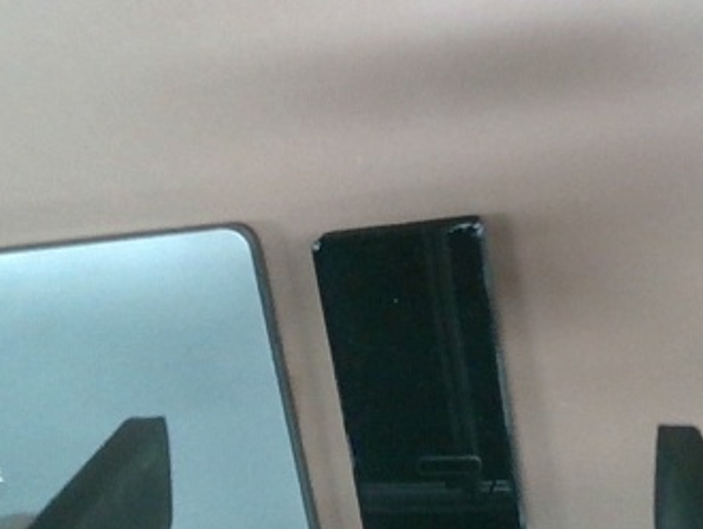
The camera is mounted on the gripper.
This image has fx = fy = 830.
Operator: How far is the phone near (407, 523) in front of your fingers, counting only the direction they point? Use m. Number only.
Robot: 0.174
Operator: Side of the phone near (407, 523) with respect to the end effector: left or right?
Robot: left
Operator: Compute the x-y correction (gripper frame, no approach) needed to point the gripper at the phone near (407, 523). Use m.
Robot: left by 0.017 and down by 0.124
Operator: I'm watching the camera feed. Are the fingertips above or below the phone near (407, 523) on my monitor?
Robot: above
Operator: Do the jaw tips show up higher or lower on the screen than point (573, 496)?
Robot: higher
